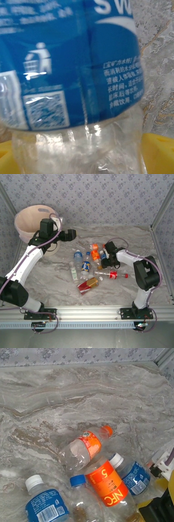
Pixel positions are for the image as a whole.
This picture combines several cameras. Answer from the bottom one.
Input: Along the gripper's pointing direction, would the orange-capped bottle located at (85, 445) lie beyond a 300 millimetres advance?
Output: No
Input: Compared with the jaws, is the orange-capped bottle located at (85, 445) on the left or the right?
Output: Easy: right.
